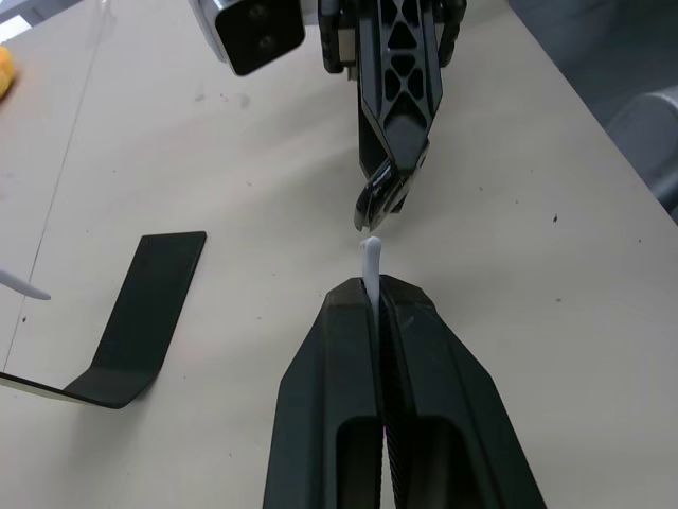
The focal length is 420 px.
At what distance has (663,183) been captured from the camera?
1.032 ft

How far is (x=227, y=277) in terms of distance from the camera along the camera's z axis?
25.8cm

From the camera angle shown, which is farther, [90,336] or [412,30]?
[90,336]

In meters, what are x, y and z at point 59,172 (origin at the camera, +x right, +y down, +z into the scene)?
(-0.260, -0.079, 0.396)

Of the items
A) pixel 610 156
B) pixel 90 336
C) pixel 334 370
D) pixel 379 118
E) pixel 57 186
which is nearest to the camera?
pixel 334 370

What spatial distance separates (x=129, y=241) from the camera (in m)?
0.308

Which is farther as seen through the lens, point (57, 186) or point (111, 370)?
point (57, 186)

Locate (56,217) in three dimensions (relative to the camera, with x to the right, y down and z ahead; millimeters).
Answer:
(-238, -32, 358)

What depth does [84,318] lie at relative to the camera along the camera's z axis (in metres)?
0.283

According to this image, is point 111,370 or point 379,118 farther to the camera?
point 111,370

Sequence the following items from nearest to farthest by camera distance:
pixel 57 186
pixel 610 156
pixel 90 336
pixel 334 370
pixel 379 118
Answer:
pixel 334 370, pixel 379 118, pixel 610 156, pixel 90 336, pixel 57 186

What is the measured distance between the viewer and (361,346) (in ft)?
0.223

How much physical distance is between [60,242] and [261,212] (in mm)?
184

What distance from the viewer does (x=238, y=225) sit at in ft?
0.909

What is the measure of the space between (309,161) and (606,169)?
6.84 inches

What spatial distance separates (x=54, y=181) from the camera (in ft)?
1.281

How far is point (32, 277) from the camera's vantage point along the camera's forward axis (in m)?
0.326

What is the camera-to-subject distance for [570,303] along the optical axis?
0.600 ft

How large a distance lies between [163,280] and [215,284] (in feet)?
0.130

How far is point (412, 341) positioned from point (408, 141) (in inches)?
3.60

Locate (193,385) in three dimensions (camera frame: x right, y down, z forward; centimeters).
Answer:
(-7.6, 7.0, 22.7)

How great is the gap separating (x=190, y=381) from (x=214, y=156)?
174mm

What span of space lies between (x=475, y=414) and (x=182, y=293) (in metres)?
0.230
